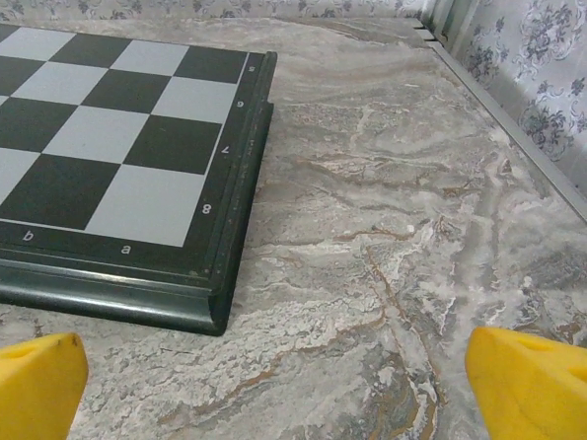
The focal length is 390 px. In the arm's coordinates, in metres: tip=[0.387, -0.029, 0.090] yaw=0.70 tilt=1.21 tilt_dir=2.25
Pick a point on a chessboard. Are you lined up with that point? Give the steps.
Chessboard: at (110, 151)
Going straight down, the gripper lands at: (267, 430)
Gap right in the picture ≈ -0.077 m
Gap up in the picture ≈ 0.108 m
Picture right, in the arm's axes = (cos(yaw), sin(yaw)) = (cos(0.70), sin(0.70)) = (0.765, 0.644)
Picture up, in the arm's axes = (-sin(yaw), cos(yaw)) = (-0.644, 0.765)
Move = gap right × picture right + gap up × picture up = -0.077 × (0.765, 0.644) + 0.108 × (-0.644, 0.765) = (-0.128, 0.033) m
Goal = tip + move = (0.387, -0.029) + (-0.128, 0.033) = (0.259, 0.004) m
Distance to move = √((-0.128)² + 0.033²) = 0.132 m
Lined up (within 0.02 m)? 0.132 ≥ 0.02, so no
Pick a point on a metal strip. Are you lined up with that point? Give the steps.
Metal strip: at (559, 181)
Going straight down, the gripper lands at: (267, 430)
Gap right in the picture ≈ 0.203 m
Gap up in the picture ≈ 0.153 m
Picture right, in the arm's axes = (cos(yaw), sin(yaw)) = (cos(0.70), sin(0.70)) = (0.765, 0.644)
Picture up, in the arm's axes = (-sin(yaw), cos(yaw)) = (-0.644, 0.765)
Move = gap right × picture right + gap up × picture up = 0.203 × (0.765, 0.644) + 0.153 × (-0.644, 0.765) = (0.057, 0.248) m
Goal = tip + move = (0.387, -0.029) + (0.057, 0.248) = (0.444, 0.219) m
Distance to move = √(0.057² + 0.248²) = 0.254 m
Lined up (within 0.02 m)? 0.254 ≥ 0.02, so no
